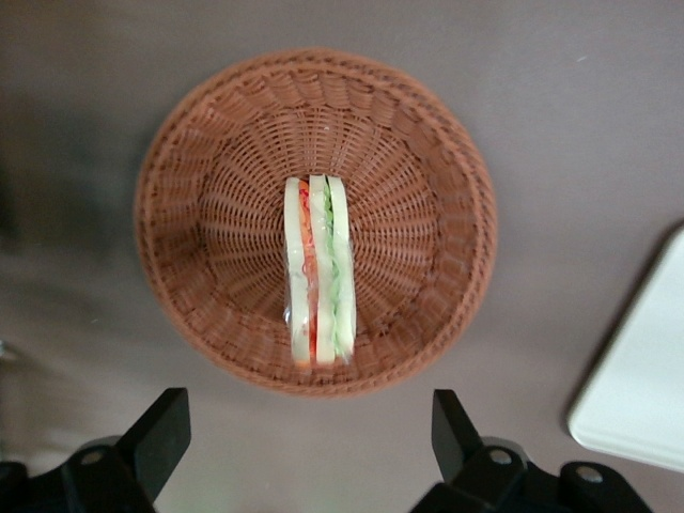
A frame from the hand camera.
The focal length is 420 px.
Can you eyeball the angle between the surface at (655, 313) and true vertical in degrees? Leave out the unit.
90
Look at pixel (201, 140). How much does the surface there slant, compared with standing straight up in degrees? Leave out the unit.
29
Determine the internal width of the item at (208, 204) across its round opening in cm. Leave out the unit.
27.3
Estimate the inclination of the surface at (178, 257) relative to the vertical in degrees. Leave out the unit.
31
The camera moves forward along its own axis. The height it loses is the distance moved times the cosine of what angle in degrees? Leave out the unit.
20
